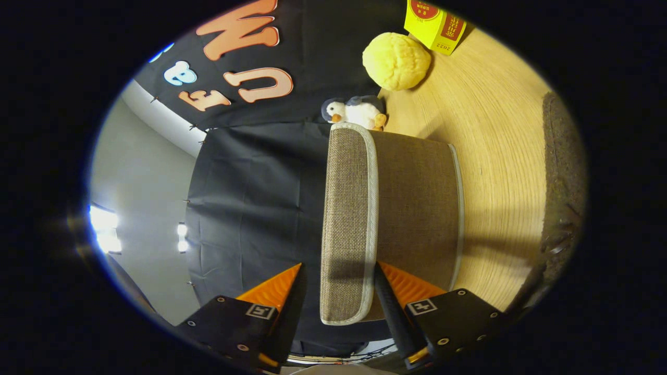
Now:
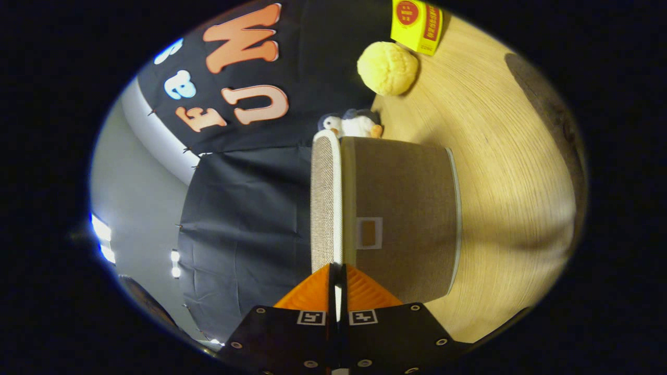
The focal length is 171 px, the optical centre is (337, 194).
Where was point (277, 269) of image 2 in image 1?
[278, 241]
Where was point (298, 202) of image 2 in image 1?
[302, 177]
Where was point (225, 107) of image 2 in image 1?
[228, 88]
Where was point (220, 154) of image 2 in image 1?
[226, 129]
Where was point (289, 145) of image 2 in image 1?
[295, 120]
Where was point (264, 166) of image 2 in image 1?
[270, 142]
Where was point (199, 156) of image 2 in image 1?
[205, 131]
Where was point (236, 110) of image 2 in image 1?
[240, 90]
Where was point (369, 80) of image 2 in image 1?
[373, 74]
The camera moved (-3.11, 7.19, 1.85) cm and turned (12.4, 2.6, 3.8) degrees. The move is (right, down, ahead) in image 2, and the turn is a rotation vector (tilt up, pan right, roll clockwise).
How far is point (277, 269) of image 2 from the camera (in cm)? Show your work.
Same point in image 1: (278, 241)
Lens distortion: too large to triangulate
Depth ≈ 79.8 cm
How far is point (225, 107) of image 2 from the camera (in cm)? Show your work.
Same point in image 1: (228, 88)
Lens distortion: too large to triangulate
Depth ≈ 64.6 cm
